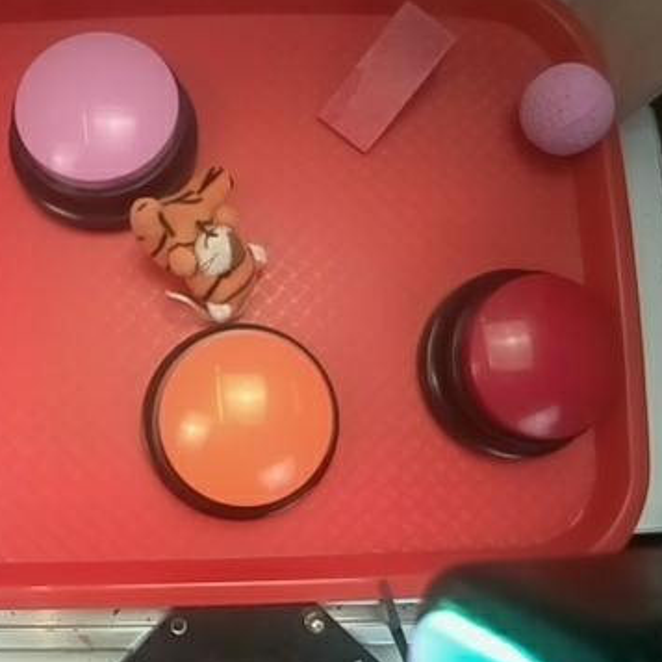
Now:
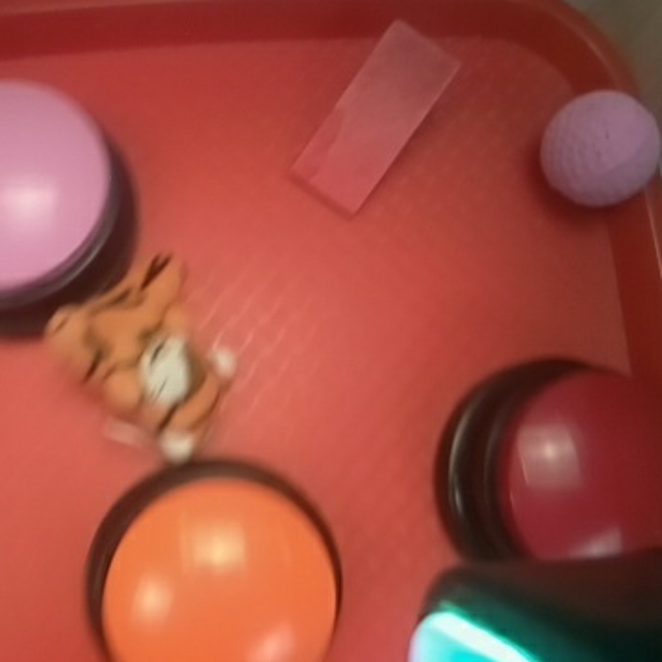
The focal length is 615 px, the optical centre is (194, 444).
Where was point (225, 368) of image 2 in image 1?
[259, 259]
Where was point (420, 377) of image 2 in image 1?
[410, 279]
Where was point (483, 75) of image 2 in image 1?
[478, 48]
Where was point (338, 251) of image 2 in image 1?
[352, 178]
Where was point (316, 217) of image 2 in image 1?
[336, 151]
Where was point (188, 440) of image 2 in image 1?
[228, 309]
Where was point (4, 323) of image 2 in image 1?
[93, 216]
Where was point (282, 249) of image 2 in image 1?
[308, 174]
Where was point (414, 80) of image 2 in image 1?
[419, 48]
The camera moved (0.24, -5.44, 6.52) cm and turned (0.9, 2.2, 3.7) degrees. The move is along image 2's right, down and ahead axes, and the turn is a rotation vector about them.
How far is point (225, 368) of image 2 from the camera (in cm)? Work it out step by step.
Match in image 1: (259, 259)
Lens distortion: small
Without the rotation = (259, 259) rotated by (-0.9, -2.2, -3.7) degrees = (223, 267)
Parallax in y = 267 - 368 = -101 px
Pixels from centre = 267 - 444 = -177 px
Depth = (focal length * move down - pixels from centre * move ahead) / parallax = (615 * (-5.44) - (-177) * 6.52) / (-101) = (-3345.6 - (-1154.04)) / (-101) = -2191.56 / (-101) = 21.7 cm
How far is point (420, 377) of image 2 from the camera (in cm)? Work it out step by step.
Match in image 1: (410, 279)
Lens distortion: small
Without the rotation = (410, 279) rotated by (-0.9, -2.2, -3.7) degrees = (372, 279)
Parallax in y = 279 - 377 = -98 px
Pixels from centre = 279 - 444 = -165 px
Depth = (focal length * move down - pixels from centre * move ahead) / parallax = (615 * (-5.44) - (-165) * 6.52) / (-98) = (-3345.6 - (-1075.8)) / (-98) = -2269.8 / (-98) = 23.2 cm
